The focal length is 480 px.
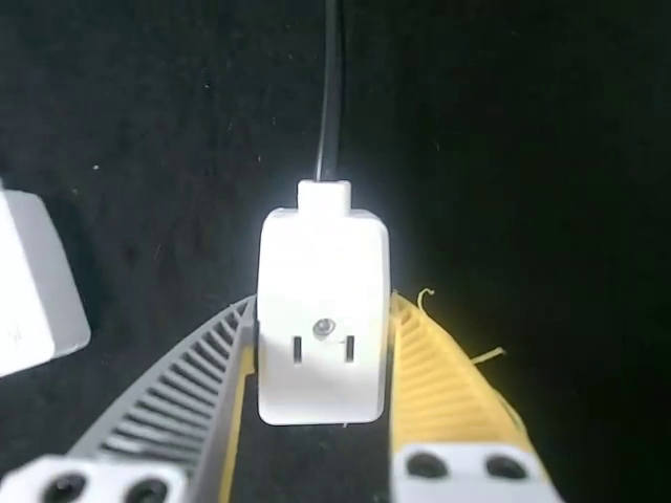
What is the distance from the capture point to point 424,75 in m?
0.142

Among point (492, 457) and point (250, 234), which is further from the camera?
point (250, 234)

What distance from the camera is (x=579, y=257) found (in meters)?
0.139

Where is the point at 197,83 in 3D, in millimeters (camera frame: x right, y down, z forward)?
(-39, -50, 149)

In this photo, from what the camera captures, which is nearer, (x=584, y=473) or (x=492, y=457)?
(x=492, y=457)

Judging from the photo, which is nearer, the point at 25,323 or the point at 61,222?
the point at 25,323

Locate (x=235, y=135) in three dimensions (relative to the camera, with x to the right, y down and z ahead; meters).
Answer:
(-0.027, -0.034, 0.148)

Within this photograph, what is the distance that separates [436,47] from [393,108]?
0.021m

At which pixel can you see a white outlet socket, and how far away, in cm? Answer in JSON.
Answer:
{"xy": [324, 272], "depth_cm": 11.3}

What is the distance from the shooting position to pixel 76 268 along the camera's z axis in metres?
0.153

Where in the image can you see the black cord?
[330, 94]

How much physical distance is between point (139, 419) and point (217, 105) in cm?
9.8

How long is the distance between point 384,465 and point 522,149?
0.103 metres

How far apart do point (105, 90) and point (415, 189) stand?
0.102m

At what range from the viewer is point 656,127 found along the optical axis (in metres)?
0.136

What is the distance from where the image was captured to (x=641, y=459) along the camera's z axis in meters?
0.140

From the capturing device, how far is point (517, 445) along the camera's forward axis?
79mm

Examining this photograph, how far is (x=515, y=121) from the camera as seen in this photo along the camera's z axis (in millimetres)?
140

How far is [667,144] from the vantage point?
13.6 cm
